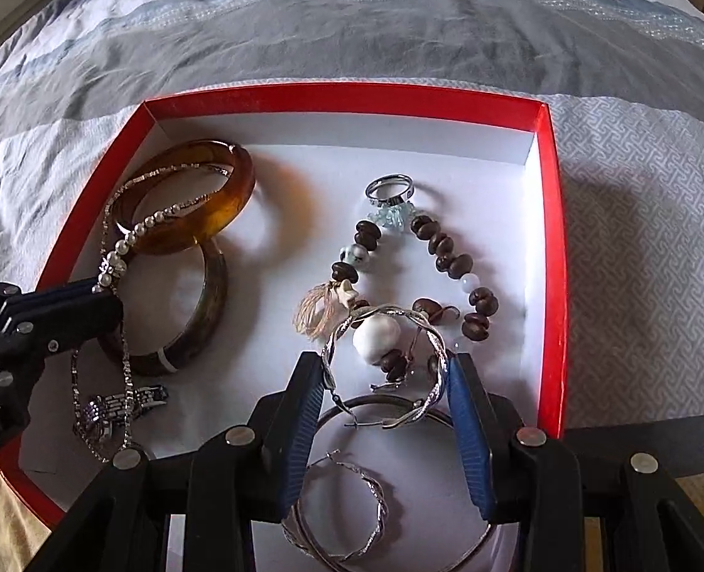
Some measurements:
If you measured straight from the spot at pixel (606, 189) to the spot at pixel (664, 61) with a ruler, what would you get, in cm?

19.2 cm

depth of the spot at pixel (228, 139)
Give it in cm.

18.8 cm

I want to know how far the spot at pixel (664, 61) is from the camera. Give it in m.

0.194 m

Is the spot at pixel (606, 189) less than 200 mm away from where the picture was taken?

Yep

